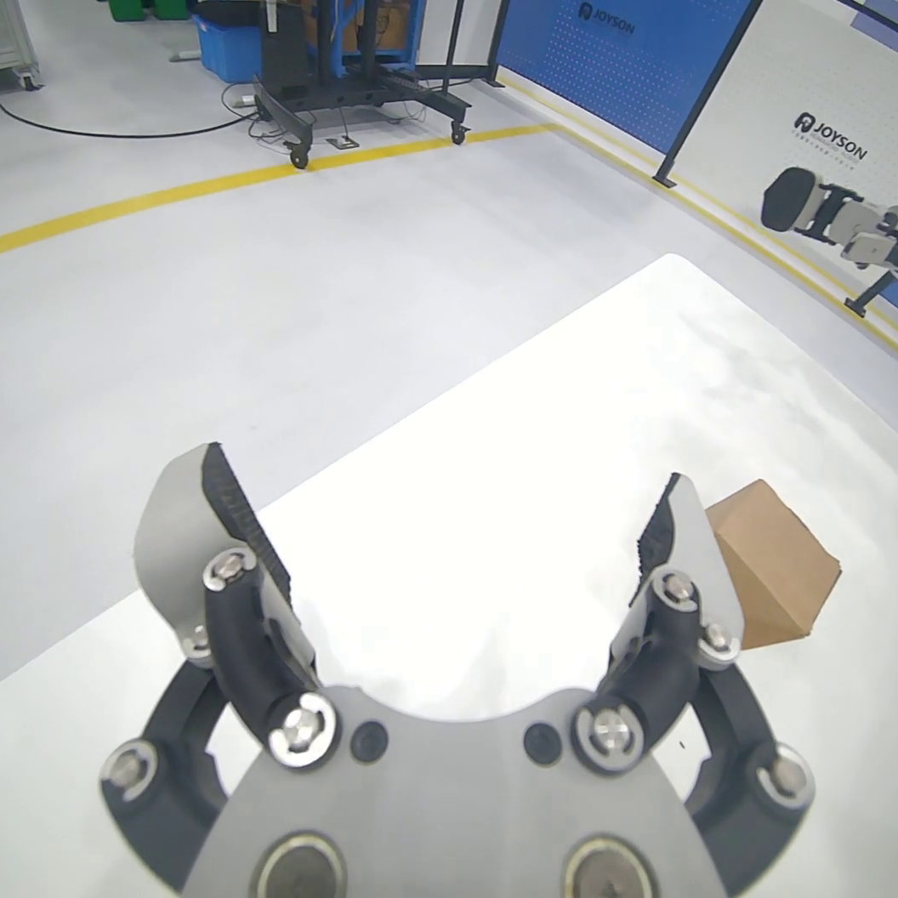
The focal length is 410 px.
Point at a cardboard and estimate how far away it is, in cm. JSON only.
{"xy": [784, 575], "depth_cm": 25.1}
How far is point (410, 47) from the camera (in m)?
2.35
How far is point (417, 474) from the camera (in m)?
0.31
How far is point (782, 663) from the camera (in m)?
0.31
